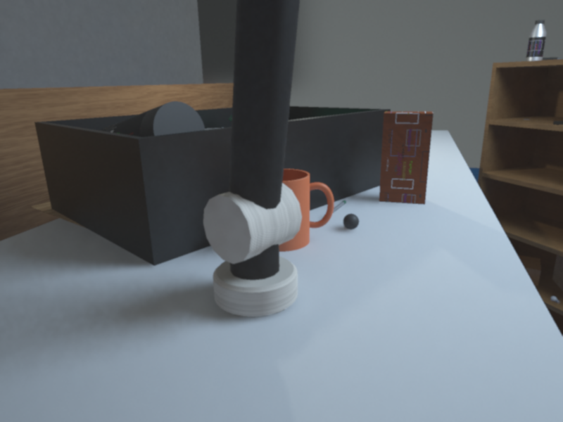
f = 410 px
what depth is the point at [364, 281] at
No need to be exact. 499 mm
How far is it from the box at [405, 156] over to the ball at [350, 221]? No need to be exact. 214 mm
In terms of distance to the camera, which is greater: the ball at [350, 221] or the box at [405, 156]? the box
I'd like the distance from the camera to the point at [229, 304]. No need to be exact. 428 mm
